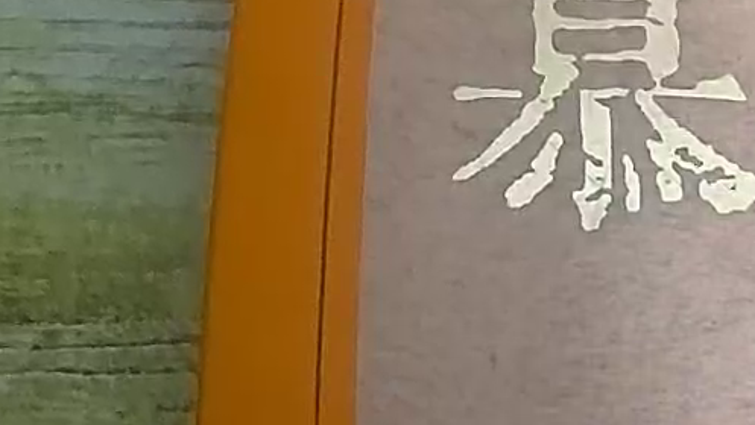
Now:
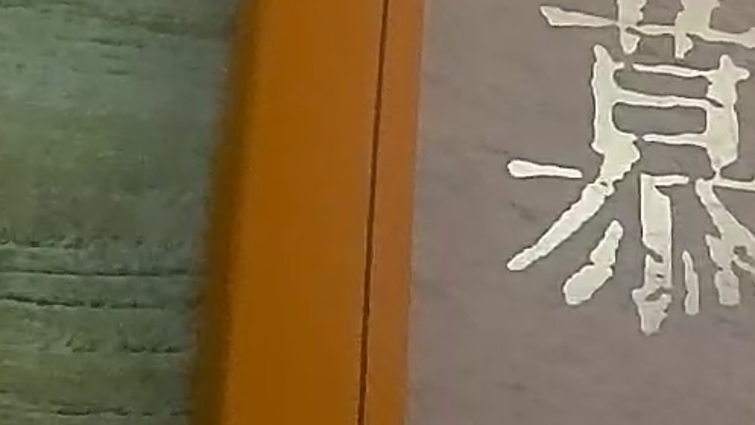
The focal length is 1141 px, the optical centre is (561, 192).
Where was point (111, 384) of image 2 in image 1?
out of view
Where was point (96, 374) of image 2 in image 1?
out of view
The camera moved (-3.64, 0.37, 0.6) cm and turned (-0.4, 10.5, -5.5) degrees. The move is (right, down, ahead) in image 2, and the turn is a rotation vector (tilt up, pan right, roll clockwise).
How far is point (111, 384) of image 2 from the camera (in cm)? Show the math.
Same point in image 1: out of view, so can't triangulate
Estimated depth ≈ 15.2 cm
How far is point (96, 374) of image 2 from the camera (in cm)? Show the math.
Same point in image 1: out of view, so can't triangulate
Estimated depth ≈ 15.2 cm
